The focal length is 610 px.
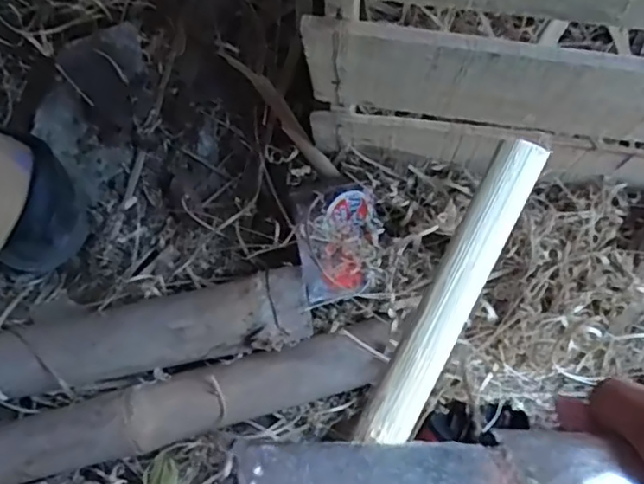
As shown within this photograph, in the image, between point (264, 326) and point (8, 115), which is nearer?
point (264, 326)

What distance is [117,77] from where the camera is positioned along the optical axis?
51.8 cm

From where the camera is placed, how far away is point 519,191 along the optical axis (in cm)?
21.0

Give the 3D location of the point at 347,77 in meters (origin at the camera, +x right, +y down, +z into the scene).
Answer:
(0.014, -0.093, 0.343)

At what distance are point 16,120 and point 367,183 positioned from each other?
12.01 inches

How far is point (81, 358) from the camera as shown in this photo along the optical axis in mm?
428

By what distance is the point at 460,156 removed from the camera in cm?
46.7

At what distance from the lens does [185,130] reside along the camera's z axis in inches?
20.72

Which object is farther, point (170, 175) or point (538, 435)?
point (170, 175)

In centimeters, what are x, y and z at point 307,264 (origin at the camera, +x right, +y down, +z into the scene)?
(-1.1, 1.7, 46.0)

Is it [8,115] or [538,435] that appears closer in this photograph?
[538,435]

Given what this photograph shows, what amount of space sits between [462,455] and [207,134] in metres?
0.389

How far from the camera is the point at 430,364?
0.207 metres

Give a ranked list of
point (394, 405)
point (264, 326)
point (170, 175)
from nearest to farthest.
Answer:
1. point (394, 405)
2. point (264, 326)
3. point (170, 175)

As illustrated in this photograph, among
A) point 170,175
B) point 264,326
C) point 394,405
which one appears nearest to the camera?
point 394,405

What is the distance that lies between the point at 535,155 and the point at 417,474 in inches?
4.49

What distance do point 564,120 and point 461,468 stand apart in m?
0.230

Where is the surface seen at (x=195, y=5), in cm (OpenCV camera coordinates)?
(-11.1, -20.8, 53.6)

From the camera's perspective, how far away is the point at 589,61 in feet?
0.931

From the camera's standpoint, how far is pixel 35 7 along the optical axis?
1.754ft

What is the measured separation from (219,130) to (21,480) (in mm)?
308

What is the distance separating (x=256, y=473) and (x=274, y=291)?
0.852 feet

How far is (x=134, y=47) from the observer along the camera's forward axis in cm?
52.1
